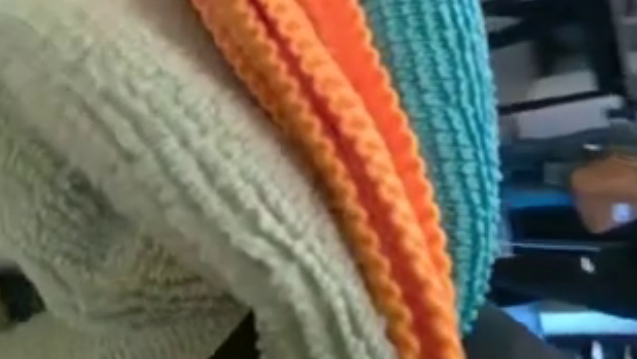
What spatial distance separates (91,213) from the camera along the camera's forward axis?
9.4 centimetres

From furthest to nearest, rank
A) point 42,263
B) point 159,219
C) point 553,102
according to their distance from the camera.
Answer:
point 553,102, point 42,263, point 159,219

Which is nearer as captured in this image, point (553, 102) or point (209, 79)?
point (209, 79)

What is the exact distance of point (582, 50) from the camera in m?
3.000

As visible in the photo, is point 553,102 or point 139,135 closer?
point 139,135

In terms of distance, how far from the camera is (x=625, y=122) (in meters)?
2.895

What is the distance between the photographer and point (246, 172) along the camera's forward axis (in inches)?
2.57

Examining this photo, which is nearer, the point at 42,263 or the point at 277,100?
the point at 277,100

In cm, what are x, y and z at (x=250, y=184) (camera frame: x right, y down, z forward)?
(-0.7, 0.0, 6.5)

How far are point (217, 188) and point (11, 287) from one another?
0.952ft

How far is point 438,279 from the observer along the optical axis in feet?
0.223

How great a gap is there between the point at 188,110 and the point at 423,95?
0.090ft

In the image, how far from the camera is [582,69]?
119.80 inches

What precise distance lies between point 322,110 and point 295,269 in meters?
0.016

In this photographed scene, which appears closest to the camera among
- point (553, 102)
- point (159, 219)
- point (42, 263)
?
point (159, 219)

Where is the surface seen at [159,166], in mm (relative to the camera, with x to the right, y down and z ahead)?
(-15, -1, 64)

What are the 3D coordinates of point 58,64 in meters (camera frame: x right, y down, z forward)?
(-0.026, -0.011, 0.066)

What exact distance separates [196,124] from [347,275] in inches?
0.81

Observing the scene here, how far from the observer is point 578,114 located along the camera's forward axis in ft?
10.053

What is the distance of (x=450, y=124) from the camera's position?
7.8cm

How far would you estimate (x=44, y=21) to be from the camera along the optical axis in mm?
67

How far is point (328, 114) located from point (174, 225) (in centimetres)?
1.9

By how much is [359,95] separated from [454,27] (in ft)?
0.052
